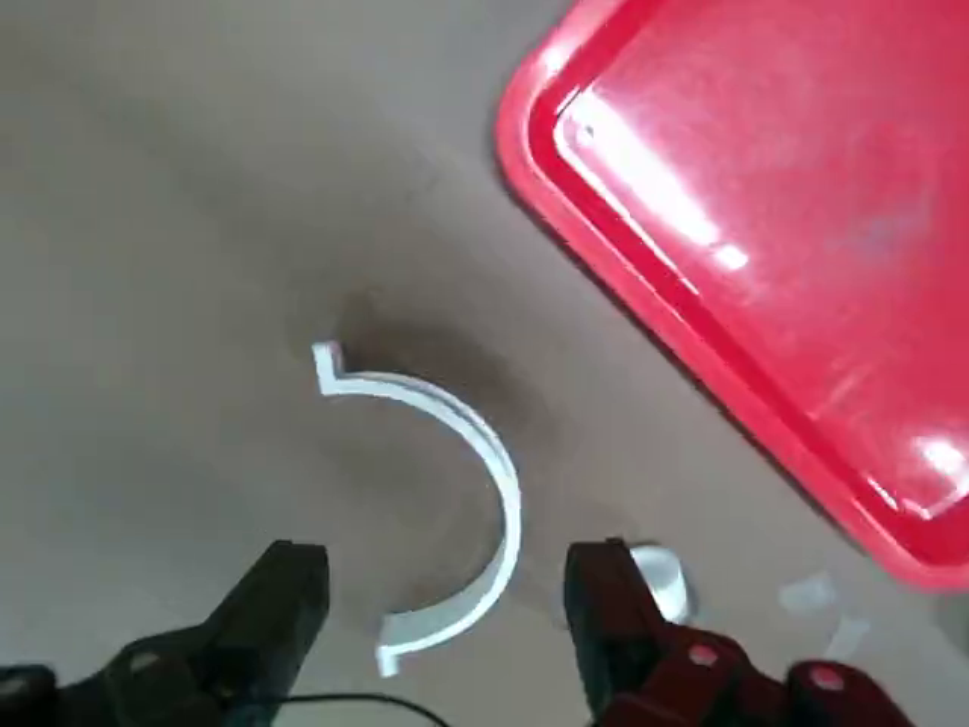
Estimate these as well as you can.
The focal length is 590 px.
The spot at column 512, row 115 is 2 cm above the table.
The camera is 29 cm above the table.
